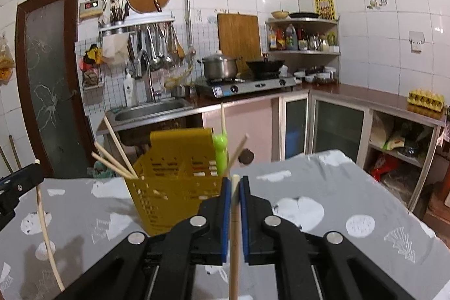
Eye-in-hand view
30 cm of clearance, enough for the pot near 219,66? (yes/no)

yes

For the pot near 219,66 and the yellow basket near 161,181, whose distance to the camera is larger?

the pot

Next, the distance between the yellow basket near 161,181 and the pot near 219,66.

116.1 cm

